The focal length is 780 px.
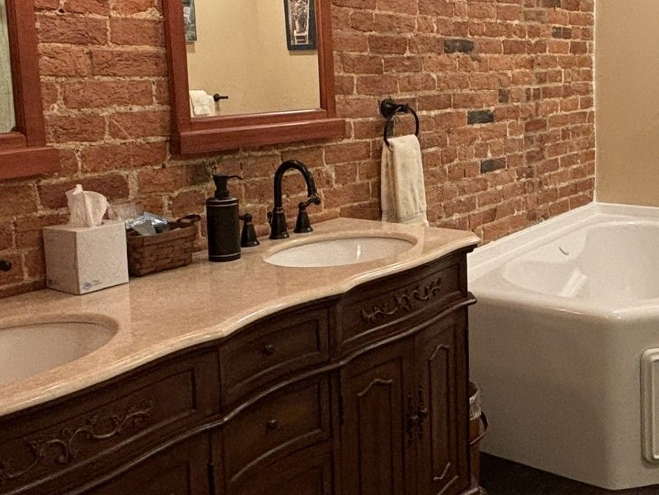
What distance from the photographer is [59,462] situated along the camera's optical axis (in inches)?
51.4

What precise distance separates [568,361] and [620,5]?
204cm

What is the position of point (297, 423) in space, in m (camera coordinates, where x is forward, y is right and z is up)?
(1.72, -0.06, -0.36)

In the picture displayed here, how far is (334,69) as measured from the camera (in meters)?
2.41

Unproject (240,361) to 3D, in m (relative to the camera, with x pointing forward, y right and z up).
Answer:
(1.57, -0.16, -0.21)

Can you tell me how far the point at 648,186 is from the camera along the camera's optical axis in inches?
146

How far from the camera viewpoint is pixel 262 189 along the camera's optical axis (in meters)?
2.27

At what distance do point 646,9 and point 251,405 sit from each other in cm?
298

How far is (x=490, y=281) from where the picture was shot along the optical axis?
9.33ft

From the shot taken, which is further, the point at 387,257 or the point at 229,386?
the point at 387,257

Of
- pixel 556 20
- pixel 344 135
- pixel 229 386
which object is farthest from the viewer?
pixel 556 20

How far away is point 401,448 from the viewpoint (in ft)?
6.50

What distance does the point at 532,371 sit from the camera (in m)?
2.65

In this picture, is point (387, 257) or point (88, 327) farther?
point (387, 257)

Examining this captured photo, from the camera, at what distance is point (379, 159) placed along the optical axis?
262 centimetres

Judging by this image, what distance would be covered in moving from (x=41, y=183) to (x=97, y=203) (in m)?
0.13

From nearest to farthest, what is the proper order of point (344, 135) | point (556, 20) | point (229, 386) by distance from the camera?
1. point (229, 386)
2. point (344, 135)
3. point (556, 20)

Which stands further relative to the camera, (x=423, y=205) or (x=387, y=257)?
(x=423, y=205)

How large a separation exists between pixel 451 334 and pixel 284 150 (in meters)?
0.73

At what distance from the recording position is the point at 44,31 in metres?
1.76

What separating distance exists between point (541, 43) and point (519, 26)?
221mm

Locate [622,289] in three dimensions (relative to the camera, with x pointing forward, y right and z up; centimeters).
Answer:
(364, 143, -21)

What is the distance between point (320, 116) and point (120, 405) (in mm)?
1229
